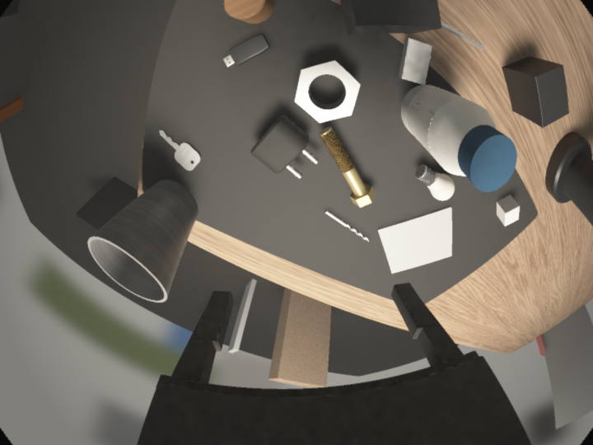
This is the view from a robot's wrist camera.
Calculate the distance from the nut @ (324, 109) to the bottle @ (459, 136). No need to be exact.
I'd say 9 centimetres.
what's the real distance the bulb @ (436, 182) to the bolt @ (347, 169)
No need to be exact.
Close to 8 centimetres.
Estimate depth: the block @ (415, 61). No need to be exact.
11 centimetres, roughly.
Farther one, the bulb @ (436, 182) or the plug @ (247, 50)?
The bulb is farther.
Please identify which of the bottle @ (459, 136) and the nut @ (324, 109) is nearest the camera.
The nearer one is the bottle.
